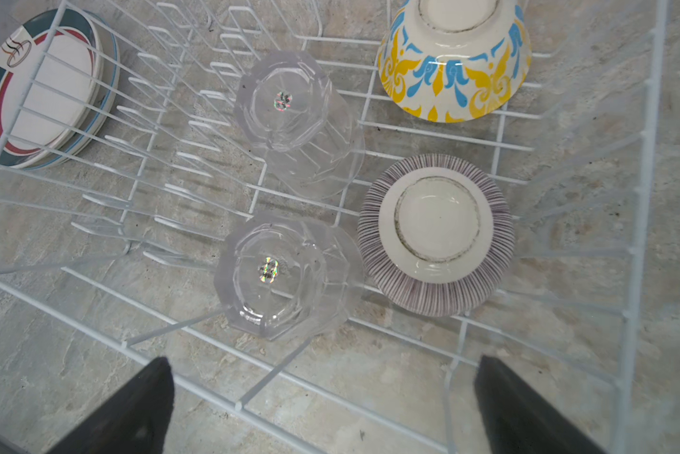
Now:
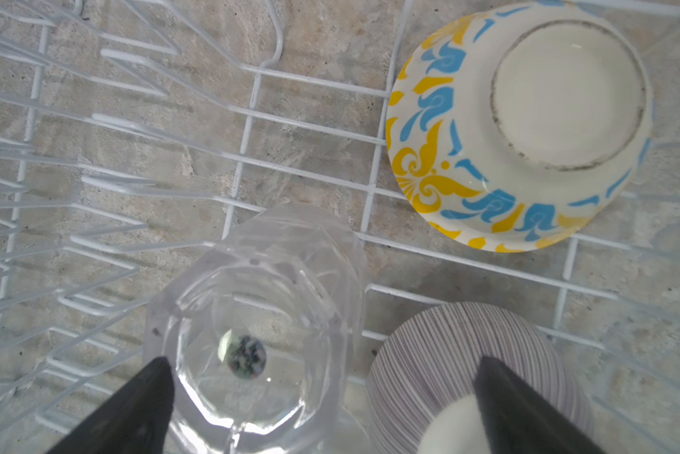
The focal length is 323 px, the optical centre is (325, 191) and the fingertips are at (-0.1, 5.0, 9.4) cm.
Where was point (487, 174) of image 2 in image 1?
[421, 48]
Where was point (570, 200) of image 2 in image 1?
[468, 56]
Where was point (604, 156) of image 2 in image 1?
[479, 23]
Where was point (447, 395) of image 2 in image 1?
[397, 195]
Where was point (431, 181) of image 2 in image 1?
[397, 70]
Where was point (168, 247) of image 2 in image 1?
[239, 153]
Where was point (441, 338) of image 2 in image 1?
[402, 174]
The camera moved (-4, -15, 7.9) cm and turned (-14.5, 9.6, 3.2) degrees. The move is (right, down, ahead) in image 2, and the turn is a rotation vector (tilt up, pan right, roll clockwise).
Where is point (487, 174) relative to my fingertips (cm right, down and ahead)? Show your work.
In image 1: (421, 48)
Lens distortion: small, but non-square pixels can throw off triangulation
Depth: about 13.0 cm
Right of the camera = (x - centre x) * depth / focal length = (487 - 325) * 13.0 / 323 = 6.5 cm
Down from the camera = (y - centre y) * depth / focal length = (174 - 191) * 13.0 / 323 = -0.7 cm
Offset = (right, down, depth) - fingertips = (6.5, -0.7, 13.0) - (-0.1, 5.0, 9.4) = (6.6, -5.7, 3.6) cm
Between the fingers? no
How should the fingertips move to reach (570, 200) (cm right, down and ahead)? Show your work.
In image 1: (468, 56)
Lens distortion: small
With the camera's turn undone = (468, 56) rotated by (14.5, -9.6, -3.2) degrees = (413, -49)
Shift in y = -49 - 200 = -249 px
Pixels from centre = -49 - 191 = -240 px
Depth = (focal length * move down - pixels from centre * move ahead) / shift = (323 * (-15) - (-240) * 7.9) / (-249) = (-4845 - (-1896)) / (-249) = -2949 / (-249) = 11.8 cm
Right of the camera = (x - centre x) * depth / focal length = (570 - 325) * 11.8 / 323 = 9.0 cm
Down from the camera = (y - centre y) * depth / focal length = (200 - 191) * 11.8 / 323 = 0.3 cm
Offset = (right, down, depth) - fingertips = (9.0, 0.3, 11.8) - (-0.1, 5.0, 9.4) = (9.1, -4.7, 2.4) cm
Between the fingers? no
